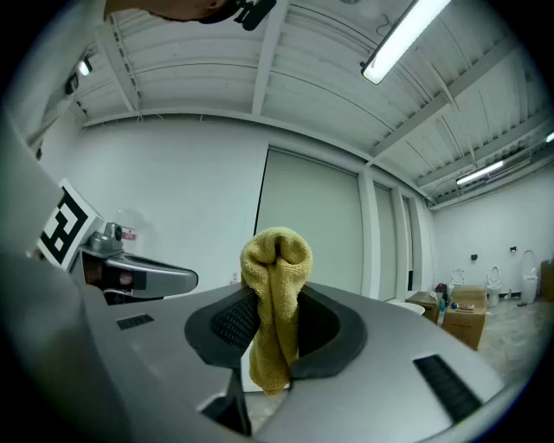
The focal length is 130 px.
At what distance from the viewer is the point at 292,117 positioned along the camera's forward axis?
4.894ft

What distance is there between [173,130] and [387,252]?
12.458 feet

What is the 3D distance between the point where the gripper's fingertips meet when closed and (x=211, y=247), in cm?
119.0

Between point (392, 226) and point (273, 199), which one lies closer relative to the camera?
point (273, 199)

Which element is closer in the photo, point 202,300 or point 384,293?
point 202,300

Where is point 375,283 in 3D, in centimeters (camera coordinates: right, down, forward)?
(136.0, 90.0, 148.6)

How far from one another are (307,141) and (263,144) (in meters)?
0.655

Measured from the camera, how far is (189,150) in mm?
1266

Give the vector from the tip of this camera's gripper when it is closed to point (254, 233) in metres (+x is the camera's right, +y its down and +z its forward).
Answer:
(-0.249, 0.092, 1.250)

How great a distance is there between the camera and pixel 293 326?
0.266ft

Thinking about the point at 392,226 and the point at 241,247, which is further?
the point at 392,226

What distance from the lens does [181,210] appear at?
1.114 metres

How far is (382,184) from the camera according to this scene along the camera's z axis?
7.123ft

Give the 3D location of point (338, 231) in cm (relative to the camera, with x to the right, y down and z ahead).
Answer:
(80.3, 16.2, 167.2)

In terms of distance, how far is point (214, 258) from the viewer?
1.093 m

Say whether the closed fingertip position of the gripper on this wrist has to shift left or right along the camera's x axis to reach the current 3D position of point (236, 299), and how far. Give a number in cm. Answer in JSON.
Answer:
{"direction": "left", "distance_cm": 1.8}

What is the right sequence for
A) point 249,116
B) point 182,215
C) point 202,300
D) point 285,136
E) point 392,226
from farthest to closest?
point 392,226 → point 285,136 → point 249,116 → point 182,215 → point 202,300

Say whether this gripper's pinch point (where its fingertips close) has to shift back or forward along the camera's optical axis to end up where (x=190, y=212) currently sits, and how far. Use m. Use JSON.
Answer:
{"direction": "forward", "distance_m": 1.026}

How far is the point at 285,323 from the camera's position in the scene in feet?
0.263

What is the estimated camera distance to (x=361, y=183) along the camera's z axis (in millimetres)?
1944

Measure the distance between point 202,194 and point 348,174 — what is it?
2174mm

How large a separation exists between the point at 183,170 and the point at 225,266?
1.113 metres

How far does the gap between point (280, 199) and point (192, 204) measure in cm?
96.1

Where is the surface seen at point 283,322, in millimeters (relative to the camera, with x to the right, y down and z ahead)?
(4, 75, 80)

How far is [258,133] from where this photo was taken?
153.3cm

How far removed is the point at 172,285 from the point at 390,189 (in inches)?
133.07

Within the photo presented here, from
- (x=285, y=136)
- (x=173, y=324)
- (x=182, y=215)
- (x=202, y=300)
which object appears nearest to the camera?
(x=173, y=324)
